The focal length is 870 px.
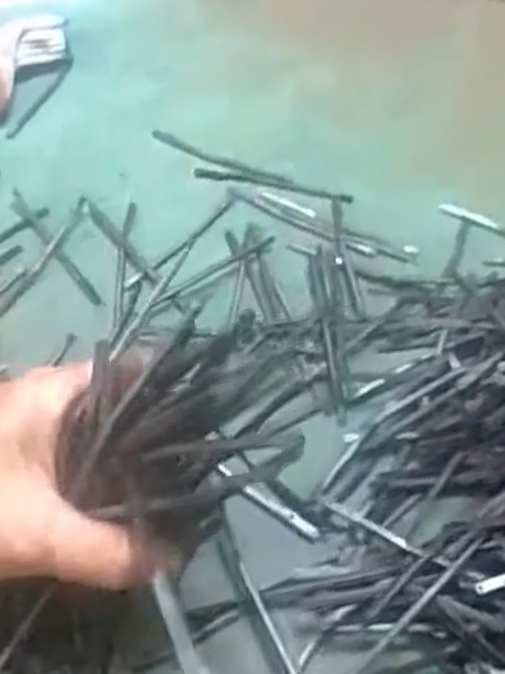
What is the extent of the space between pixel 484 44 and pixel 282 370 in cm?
36.3

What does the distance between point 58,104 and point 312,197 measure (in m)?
0.185

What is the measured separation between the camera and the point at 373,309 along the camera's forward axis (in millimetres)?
473

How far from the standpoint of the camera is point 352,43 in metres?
0.642

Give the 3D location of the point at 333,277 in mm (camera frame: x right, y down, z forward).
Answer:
(45, -34, 488)

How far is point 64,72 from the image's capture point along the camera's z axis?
0.586 m

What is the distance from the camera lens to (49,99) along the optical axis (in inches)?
22.19

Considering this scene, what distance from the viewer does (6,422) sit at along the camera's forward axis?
0.988 ft

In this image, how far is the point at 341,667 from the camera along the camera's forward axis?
1.174 ft

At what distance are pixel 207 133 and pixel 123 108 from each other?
6.2 cm

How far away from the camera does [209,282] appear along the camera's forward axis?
18.63 inches

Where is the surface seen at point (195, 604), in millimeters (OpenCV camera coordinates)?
(-24, 106, 363)

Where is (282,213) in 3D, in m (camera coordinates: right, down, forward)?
(0.018, -0.074, 0.517)

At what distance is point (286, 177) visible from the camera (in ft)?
1.750

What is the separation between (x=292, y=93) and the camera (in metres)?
0.593

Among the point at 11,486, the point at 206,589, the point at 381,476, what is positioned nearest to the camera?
the point at 11,486

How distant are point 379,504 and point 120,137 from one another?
28.4cm

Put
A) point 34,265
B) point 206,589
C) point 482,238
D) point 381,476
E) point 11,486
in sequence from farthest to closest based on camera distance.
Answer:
point 482,238
point 34,265
point 381,476
point 206,589
point 11,486

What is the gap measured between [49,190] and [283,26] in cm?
25.1

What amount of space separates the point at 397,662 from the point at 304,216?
252mm

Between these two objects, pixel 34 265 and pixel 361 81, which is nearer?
pixel 34 265

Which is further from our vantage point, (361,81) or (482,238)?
(361,81)
